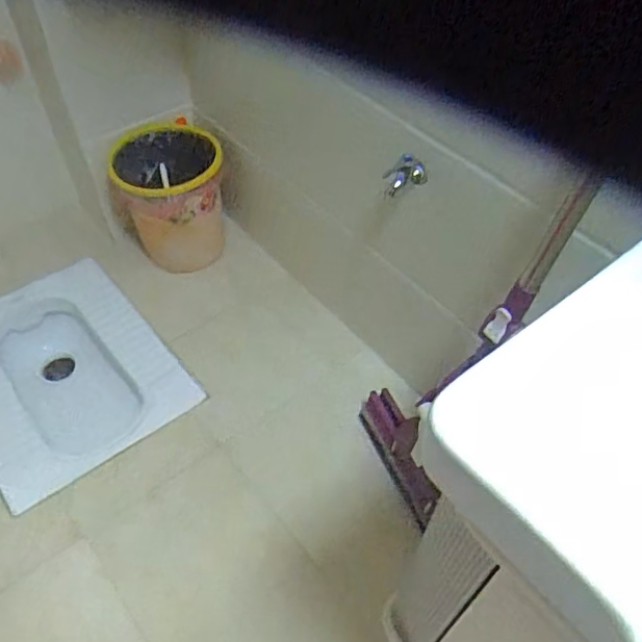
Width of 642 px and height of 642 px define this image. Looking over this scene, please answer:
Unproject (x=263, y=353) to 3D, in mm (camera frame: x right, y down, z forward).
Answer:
(-131, 74, 1368)

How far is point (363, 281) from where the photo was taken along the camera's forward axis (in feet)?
4.207

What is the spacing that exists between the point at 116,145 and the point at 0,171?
313 millimetres

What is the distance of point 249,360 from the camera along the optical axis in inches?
53.62

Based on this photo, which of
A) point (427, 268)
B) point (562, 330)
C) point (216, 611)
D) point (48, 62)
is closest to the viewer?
point (562, 330)

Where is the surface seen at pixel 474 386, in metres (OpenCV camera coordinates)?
(0.093, 0.040, 0.360)

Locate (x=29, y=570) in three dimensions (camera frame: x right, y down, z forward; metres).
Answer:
(-0.513, 0.440, 1.051)

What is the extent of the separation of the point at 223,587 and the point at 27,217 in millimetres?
1039

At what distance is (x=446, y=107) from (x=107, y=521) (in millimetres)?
918

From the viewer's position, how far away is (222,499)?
114.9cm

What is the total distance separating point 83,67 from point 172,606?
3.651 ft

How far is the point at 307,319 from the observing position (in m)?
1.395

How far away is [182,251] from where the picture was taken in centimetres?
147.6

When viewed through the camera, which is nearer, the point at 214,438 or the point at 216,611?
the point at 216,611

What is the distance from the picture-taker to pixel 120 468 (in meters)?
1.171

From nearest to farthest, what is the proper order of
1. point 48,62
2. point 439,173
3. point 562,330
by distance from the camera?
point 562,330 → point 439,173 → point 48,62

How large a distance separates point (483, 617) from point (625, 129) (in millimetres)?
644

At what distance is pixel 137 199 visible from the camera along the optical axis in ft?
4.301

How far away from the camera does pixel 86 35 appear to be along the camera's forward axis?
4.100ft

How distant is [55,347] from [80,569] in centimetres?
54.9

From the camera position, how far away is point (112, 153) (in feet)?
4.637

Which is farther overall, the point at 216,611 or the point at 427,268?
the point at 427,268

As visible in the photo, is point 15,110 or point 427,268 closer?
point 427,268
